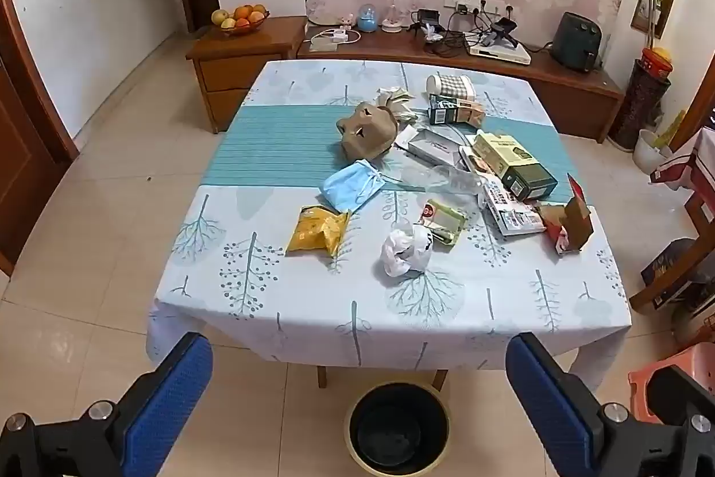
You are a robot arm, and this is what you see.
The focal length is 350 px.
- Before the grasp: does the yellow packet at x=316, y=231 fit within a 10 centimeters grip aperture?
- yes
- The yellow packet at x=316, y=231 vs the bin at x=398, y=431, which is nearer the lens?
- the yellow packet
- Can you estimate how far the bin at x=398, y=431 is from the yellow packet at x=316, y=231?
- 72.4 centimeters
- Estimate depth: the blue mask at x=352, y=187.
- 49.7 centimeters
